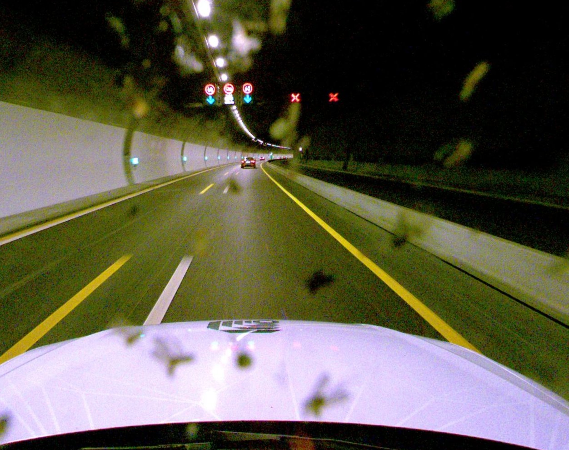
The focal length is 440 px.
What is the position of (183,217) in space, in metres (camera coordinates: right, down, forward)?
(-2.54, -0.19, 10.85)

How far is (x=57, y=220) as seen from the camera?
10448 millimetres

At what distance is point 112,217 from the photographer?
11.0m

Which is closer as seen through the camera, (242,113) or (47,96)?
(47,96)

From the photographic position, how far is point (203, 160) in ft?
199

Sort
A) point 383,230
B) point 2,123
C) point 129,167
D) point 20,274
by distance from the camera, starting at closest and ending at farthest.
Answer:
point 20,274 → point 383,230 → point 2,123 → point 129,167

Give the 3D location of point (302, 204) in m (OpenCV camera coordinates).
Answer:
(0.48, -0.66, 13.62)

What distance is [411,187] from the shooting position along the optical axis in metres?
20.3

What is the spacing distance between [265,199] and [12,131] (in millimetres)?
7943

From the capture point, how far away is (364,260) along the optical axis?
6.64m

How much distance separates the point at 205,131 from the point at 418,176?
32994 millimetres

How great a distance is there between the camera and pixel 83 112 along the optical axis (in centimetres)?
1567

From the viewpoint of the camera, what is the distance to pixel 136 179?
24.5m

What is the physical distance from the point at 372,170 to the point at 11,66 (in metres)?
29.5

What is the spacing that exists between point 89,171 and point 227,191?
5.83m

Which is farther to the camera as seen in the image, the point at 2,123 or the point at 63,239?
the point at 2,123

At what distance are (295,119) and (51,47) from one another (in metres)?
55.2

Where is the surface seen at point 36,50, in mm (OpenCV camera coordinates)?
(-6595, -4504, 10500)

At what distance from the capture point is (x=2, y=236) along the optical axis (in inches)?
326

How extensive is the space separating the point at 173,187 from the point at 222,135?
52.1m

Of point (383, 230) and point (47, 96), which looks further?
point (47, 96)

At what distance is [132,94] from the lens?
19925mm

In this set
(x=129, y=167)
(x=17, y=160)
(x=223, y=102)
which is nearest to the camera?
(x=17, y=160)
